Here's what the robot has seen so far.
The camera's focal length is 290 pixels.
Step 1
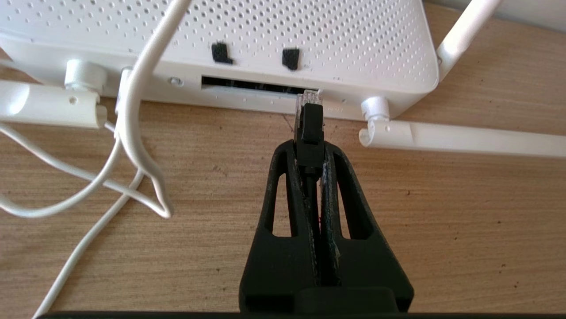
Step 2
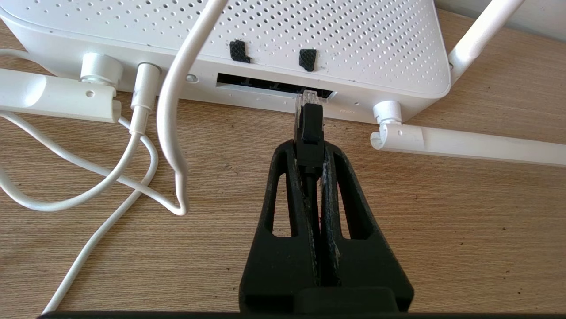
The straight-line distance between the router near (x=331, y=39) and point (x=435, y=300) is 153 mm.
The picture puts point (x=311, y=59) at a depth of 142 mm.
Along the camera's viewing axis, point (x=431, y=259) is 165 mm out.
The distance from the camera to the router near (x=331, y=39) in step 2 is 151 mm.
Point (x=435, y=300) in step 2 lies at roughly 157 mm from the camera.
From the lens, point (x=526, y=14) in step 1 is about 276 mm away.
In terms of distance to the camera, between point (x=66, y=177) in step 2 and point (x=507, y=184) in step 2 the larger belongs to point (x=507, y=184) in step 2.
